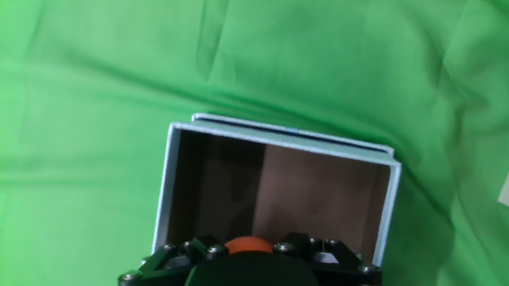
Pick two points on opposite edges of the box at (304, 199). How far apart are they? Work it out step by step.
Real size ≈ 15.1 cm
Endpoints: (162, 179), (391, 212)
Apparent size = √((391 − 162)² + (212 − 179)²) = 231 px
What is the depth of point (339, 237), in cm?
29.0
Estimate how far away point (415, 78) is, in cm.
27.6
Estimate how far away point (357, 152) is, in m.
0.24
